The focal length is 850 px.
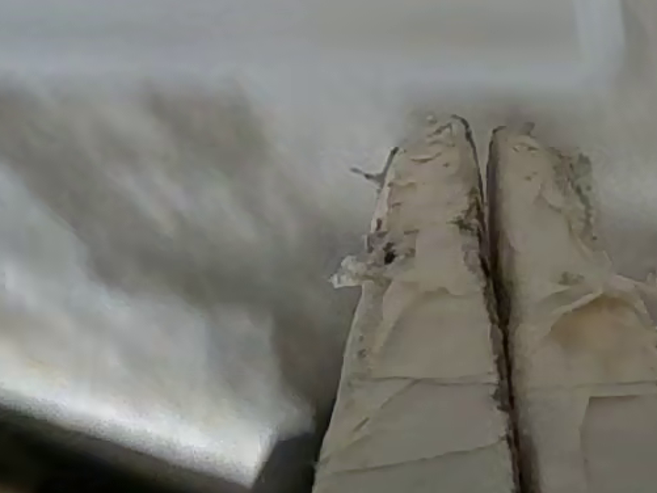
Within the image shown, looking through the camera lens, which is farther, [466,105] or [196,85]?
[196,85]

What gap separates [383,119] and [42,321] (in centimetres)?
54.4

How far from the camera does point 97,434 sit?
3.705ft

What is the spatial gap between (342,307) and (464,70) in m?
0.256

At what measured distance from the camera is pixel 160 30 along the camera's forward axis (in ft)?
1.192

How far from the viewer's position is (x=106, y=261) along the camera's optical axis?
61.1 cm

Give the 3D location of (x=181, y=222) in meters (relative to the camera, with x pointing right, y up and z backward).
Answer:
(-0.086, 0.015, -0.509)

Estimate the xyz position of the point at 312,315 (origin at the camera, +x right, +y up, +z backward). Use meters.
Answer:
(-0.009, -0.044, -0.545)

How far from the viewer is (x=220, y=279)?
556 mm

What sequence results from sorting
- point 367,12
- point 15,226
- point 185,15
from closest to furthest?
point 367,12
point 185,15
point 15,226

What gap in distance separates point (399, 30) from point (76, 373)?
0.702 meters

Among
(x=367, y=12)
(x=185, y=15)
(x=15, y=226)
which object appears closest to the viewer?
(x=367, y=12)

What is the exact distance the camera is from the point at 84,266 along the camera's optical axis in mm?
638

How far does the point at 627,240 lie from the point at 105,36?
24.7 centimetres

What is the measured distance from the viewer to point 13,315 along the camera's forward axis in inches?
32.24

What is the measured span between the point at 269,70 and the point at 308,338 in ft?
0.872

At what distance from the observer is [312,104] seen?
0.362m

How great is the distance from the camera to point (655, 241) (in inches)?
13.42

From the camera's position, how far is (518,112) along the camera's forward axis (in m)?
0.316

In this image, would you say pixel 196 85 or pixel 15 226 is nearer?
pixel 196 85

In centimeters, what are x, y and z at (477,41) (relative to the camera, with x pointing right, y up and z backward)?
(5.3, 7.2, -29.1)

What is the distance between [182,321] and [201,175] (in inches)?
8.73
